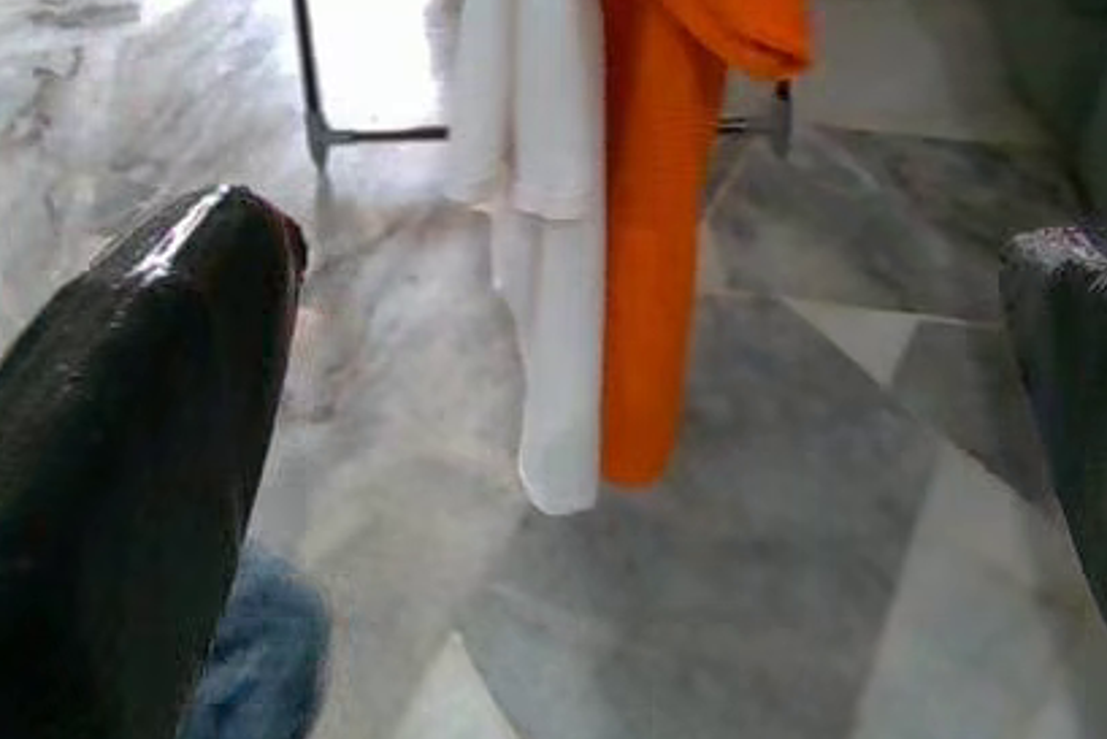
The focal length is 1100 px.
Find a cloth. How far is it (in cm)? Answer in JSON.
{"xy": [526, 158], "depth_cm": 66.7}
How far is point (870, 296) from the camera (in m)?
1.105
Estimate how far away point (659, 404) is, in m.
0.831
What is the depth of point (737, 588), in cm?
87.8
